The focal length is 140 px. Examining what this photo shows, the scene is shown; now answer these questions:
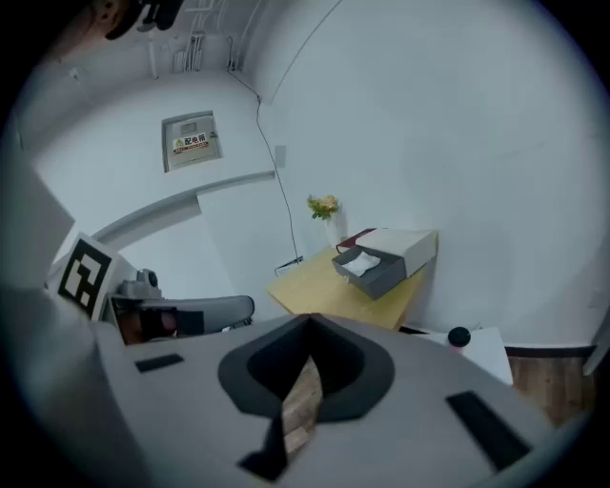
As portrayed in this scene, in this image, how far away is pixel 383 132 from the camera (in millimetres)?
498

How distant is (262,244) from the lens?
1.13 meters

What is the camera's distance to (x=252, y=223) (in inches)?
43.00

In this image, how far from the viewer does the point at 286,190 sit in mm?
1268

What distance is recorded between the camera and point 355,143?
62.9 centimetres

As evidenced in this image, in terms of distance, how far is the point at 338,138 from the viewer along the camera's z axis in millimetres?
692

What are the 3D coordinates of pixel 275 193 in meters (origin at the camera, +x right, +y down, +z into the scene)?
(-0.284, -0.428, 1.210)

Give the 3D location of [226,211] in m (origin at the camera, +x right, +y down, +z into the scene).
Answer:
(-0.620, -0.238, 0.990)

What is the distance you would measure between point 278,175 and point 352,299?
1211 mm

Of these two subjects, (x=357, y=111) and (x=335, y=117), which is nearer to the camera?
(x=357, y=111)

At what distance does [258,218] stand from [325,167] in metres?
0.65

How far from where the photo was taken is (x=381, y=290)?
320 mm

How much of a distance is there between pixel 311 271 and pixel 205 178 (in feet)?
3.27

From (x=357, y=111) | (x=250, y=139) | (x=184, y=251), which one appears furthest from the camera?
(x=250, y=139)

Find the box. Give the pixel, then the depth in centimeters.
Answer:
(376, 271), 41.8 centimeters

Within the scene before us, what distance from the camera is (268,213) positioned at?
3.827 feet

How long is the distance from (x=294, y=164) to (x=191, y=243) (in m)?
1.01

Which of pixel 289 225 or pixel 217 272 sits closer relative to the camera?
pixel 217 272
